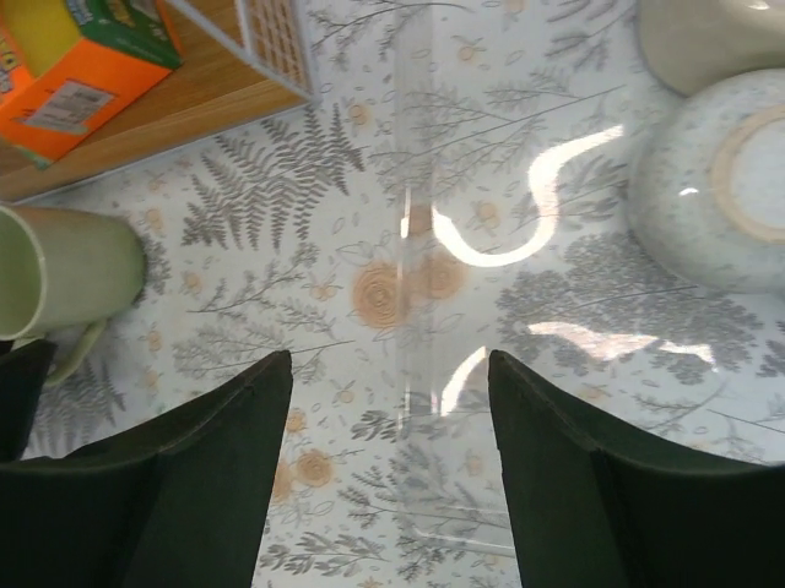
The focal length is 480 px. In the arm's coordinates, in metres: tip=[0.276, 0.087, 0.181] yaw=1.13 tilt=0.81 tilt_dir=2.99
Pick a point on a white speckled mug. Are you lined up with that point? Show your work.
White speckled mug: pixel (707, 201)
Going straight down, the gripper lands at: (467, 304)
Gap right in the image: about 0.109 m
Gap up in the image: about 0.055 m
Image right, in the arm's axes = (cos(yaw), sin(yaw)) = (cos(1.13), sin(1.13)) = (0.427, 0.904)
Image up, in the arm's axes = (-sin(yaw), cos(yaw)) = (-0.904, 0.427)
Move = gap right * image right + gap up * image up = 0.109 * (0.427, 0.904) + 0.055 * (-0.904, 0.427) = (-0.003, 0.122) m
Target = tip + move = (0.276, 0.087) + (-0.003, 0.122) = (0.273, 0.209) m
Length of the move = sqrt((-0.003)^2 + 0.122^2) = 0.122 m
Lined up (within 0.02 m)? 0.122 >= 0.02, so no
